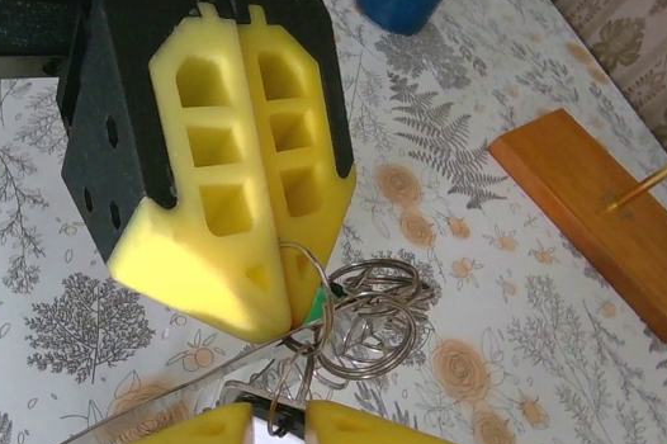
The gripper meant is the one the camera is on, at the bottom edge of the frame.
What translation of the gripper, in its own frame, lands the fingertips on the green key located at x=317, y=303? 0.9 cm right, 1.0 cm up and 2.7 cm forward
